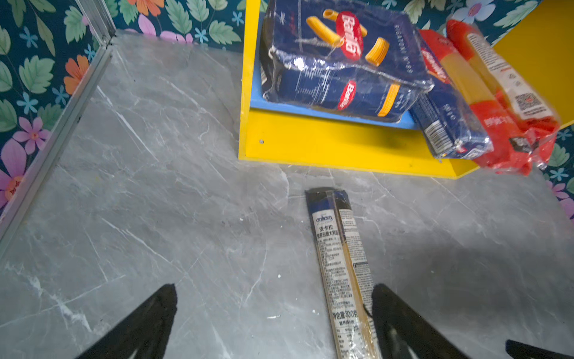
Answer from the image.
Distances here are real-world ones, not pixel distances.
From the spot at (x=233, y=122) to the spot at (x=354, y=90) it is 25.9 centimeters.
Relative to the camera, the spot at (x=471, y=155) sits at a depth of 27.6 centimeters.
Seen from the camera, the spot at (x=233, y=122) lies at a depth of 42.1 centimeters.
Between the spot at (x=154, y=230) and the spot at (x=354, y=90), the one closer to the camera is the spot at (x=354, y=90).
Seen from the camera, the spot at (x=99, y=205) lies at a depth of 31.0 centimeters.
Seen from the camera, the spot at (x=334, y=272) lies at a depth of 30.5 centimeters.
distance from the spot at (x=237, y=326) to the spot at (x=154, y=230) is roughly 18.1 centimeters
